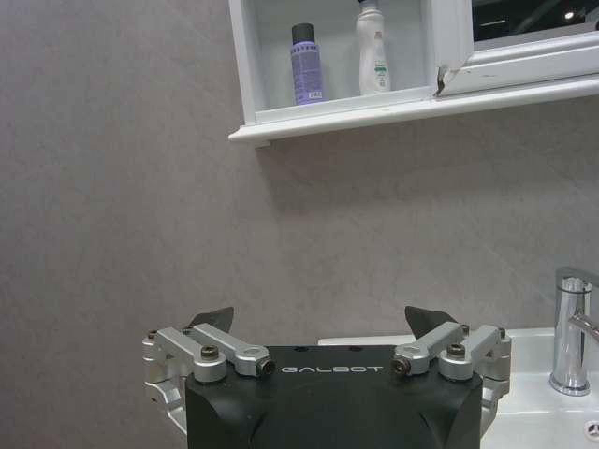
what is distance between the white bottle located at [372, 48] and the purple bottle located at [306, 64]
Use inches. Number only. -> 4.2
Width across the purple bottle located at [306, 64], please. Use inches. Number only. -> 1.7
What is the longest dimension of the purple bottle located at [306, 64] (inches)? Number only. -> 4.8
